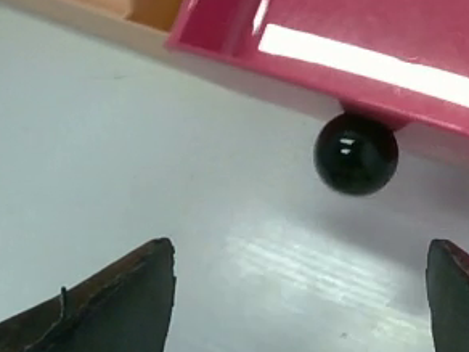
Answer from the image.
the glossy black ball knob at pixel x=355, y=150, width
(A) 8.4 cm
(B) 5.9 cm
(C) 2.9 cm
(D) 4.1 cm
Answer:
(C)
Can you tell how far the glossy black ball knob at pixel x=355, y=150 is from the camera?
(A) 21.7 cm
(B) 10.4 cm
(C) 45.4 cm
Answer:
(A)
